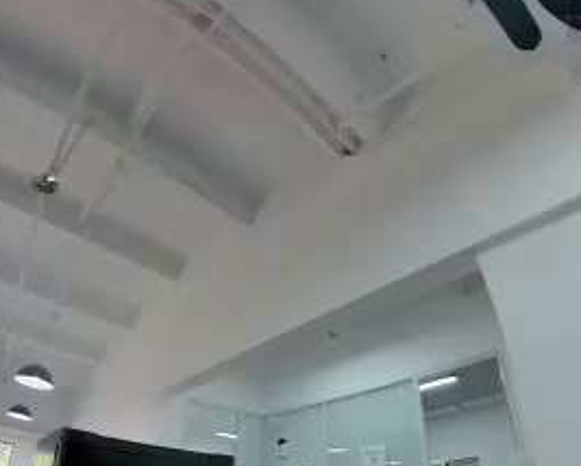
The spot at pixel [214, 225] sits 3.64m from the camera.
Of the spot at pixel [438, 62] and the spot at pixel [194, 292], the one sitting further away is the spot at pixel [194, 292].
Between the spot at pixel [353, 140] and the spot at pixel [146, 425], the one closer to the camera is the spot at pixel [353, 140].
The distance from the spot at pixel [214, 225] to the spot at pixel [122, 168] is 1.16m.
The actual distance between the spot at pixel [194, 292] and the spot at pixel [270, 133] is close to 1.81m.
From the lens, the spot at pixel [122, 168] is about 2.82m away.
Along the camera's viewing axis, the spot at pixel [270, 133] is 2.85m out.
